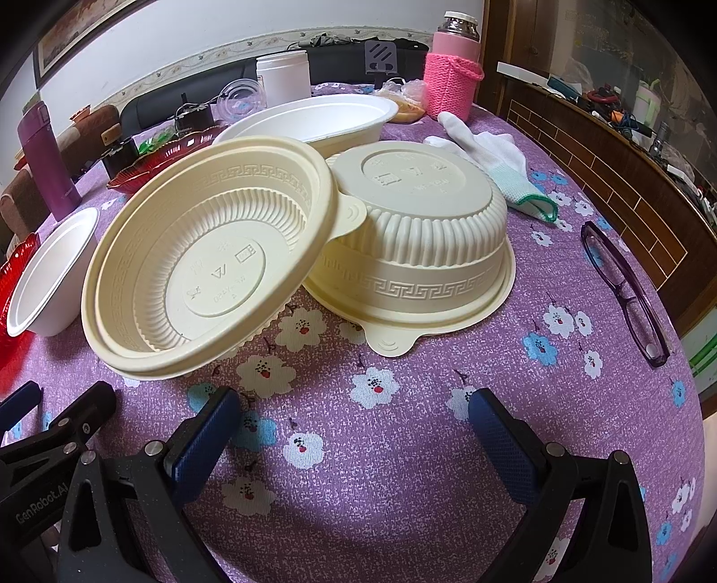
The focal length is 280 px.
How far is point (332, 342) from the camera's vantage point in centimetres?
12.8

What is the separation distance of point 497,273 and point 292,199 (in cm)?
12.2

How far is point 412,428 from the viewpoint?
0.105 metres

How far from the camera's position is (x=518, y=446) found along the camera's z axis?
6.6 cm

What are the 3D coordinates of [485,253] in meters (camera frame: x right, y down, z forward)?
(0.060, -0.026, 0.115)

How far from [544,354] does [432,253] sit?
8.6cm

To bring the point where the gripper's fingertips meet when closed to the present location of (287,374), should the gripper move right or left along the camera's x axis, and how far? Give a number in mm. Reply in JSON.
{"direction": "left", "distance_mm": 31}

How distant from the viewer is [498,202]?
0.396ft

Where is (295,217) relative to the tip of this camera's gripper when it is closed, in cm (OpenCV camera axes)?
(-3.5, -8.9, 2.1)

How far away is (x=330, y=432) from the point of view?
0.105 metres

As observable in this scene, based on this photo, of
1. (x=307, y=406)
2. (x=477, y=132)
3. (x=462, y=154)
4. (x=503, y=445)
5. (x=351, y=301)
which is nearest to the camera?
(x=503, y=445)

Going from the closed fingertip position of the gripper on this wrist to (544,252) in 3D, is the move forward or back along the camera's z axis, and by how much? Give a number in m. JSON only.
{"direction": "forward", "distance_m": 0.036}

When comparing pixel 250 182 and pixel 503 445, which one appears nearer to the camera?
pixel 503 445

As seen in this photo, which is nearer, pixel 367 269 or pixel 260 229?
pixel 367 269

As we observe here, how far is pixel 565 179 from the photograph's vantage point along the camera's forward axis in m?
0.222

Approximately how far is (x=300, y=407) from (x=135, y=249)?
0.138 meters

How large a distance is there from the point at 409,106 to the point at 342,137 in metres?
0.242

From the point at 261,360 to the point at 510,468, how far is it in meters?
0.112

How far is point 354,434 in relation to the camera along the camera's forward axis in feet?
0.343

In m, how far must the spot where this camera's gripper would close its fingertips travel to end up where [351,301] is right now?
0.041

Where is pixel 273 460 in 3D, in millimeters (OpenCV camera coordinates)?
(-33, 62, 97)

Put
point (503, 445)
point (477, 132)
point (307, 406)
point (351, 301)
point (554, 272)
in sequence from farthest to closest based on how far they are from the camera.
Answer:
point (477, 132)
point (554, 272)
point (351, 301)
point (307, 406)
point (503, 445)

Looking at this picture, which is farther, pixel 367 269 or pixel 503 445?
pixel 367 269

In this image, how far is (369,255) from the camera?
11.4 centimetres

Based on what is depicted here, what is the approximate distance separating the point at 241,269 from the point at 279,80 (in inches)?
13.93

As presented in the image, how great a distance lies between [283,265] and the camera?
85 mm

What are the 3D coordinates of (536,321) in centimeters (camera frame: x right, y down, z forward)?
(10.5, 0.7, 13.3)
